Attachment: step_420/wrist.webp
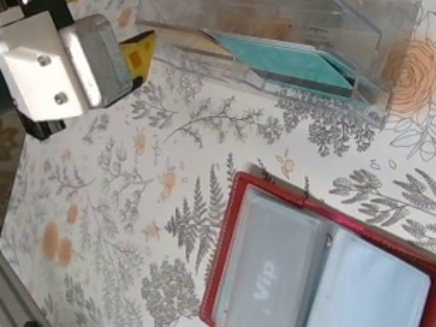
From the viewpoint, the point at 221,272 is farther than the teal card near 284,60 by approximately 7.2 cm.
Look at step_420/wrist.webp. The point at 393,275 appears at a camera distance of 26.9 cm.
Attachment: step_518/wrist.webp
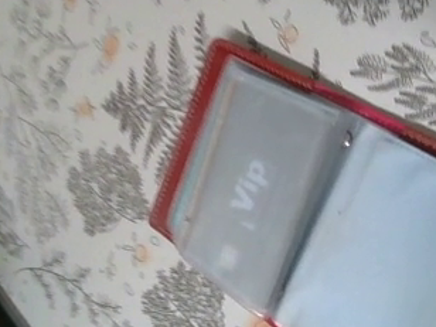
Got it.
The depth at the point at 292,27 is 24.2 cm.
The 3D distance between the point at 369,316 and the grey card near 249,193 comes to 6.9 cm.
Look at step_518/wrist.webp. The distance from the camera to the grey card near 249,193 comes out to 24.4 cm.
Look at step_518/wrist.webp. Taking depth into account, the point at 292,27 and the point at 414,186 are 8.9 cm apart.
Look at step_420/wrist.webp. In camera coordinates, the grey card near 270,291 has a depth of 32.7 cm.
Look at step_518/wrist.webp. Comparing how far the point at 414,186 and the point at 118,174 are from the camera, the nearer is the point at 414,186.
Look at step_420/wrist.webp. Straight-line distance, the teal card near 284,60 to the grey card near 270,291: 13.2 cm.
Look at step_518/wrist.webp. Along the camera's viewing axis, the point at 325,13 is 23.2 cm out.
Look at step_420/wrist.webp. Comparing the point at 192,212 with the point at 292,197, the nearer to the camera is the point at 292,197.
